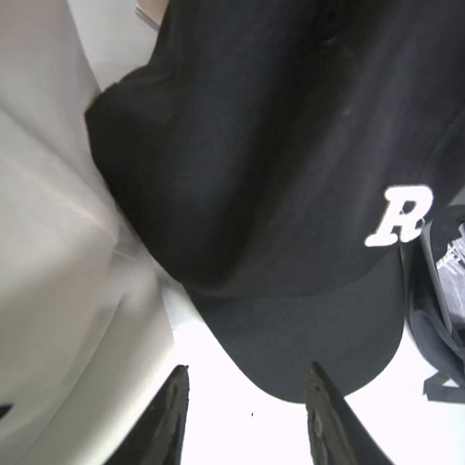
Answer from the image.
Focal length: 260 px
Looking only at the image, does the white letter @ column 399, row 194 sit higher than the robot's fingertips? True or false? True.
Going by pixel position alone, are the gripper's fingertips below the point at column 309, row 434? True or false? False.
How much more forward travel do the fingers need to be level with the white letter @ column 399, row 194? The fingertips would draw even with the white letter @ column 399, row 194 after a forward move of 5cm.
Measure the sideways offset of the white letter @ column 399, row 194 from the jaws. The lateral move that lines the hand up with the white letter @ column 399, row 194 is 7cm right.
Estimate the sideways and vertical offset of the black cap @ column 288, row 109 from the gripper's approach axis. The sideways and vertical offset from the gripper's axis to the black cap @ column 288, row 109 is 1cm right and 8cm up.
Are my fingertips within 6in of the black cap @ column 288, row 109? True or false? True
